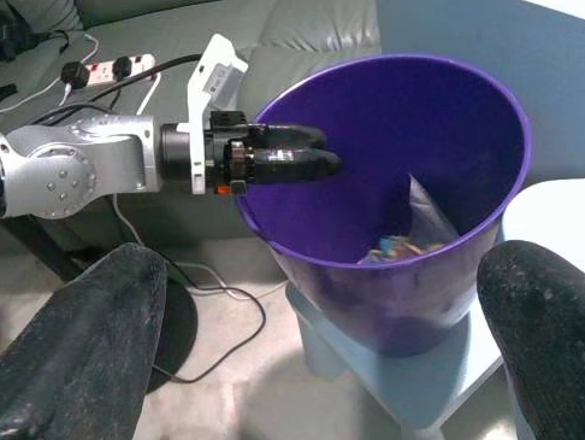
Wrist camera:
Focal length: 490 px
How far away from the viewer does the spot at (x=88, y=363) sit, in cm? 6.4 centimetres.
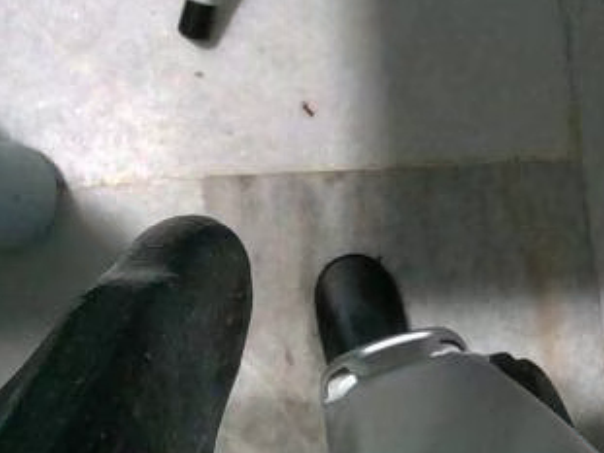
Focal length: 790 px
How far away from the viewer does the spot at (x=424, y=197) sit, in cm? 64.5 centimetres.
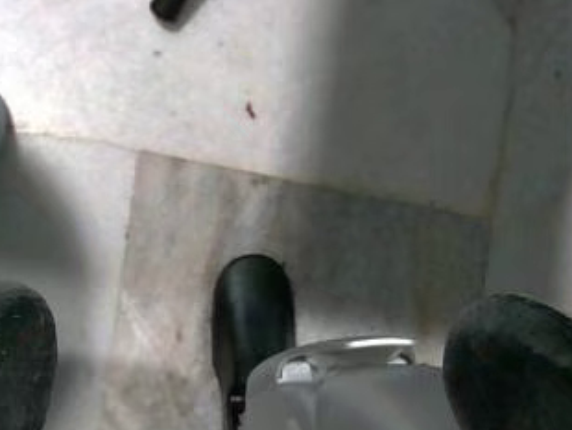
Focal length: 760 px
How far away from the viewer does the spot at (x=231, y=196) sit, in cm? 64.9 centimetres.
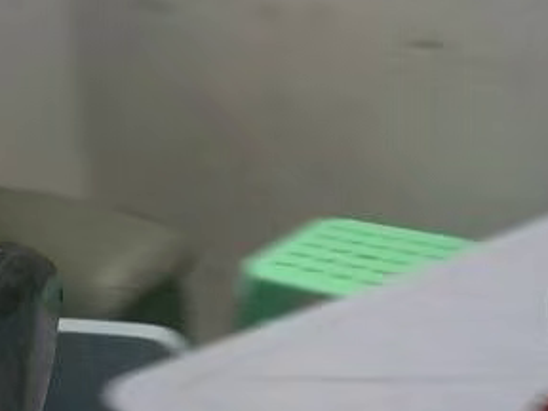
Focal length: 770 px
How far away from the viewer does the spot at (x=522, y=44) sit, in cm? 98.3 centimetres.
